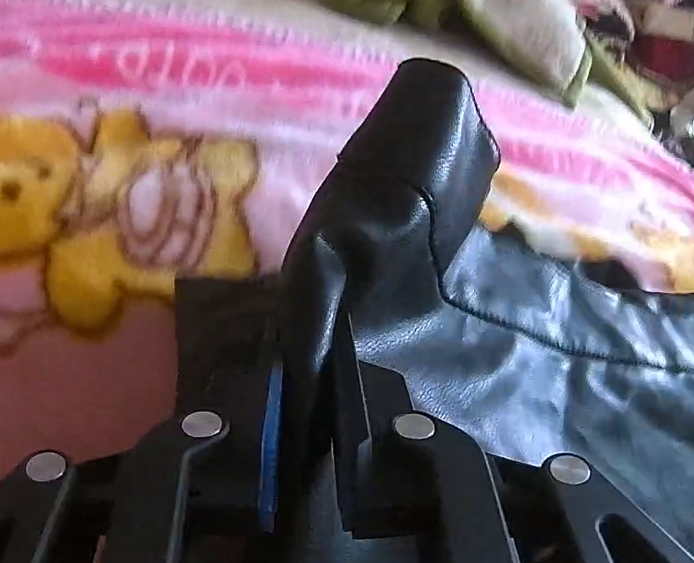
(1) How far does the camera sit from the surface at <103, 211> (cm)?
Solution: 24.2 cm
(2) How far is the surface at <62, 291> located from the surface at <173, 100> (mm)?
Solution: 185 mm
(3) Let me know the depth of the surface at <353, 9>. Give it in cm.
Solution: 64.7 cm
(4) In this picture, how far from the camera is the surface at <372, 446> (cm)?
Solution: 8.1 cm
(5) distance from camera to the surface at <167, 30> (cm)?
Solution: 39.2 cm
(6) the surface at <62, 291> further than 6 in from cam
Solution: yes
